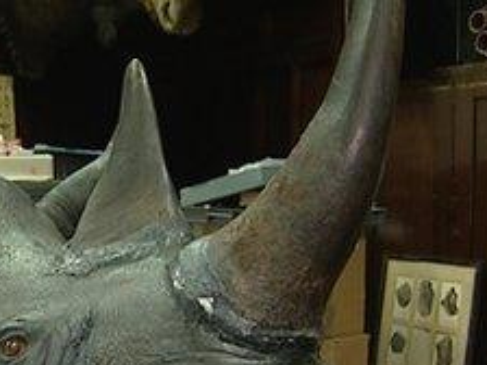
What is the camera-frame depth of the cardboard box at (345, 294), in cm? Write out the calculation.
Opposite edges: (360, 240), (356, 334)
Actual size across the line of sight ≈ 27.6 cm
Size in pixels = sqrt((360 - 356)^2 + (334 - 240)^2) = 94 px
Focal length ≈ 1060 px
Depth = focal length * actual size / size in pixels = 1060 * 27.6 / 94 = 311.2 cm
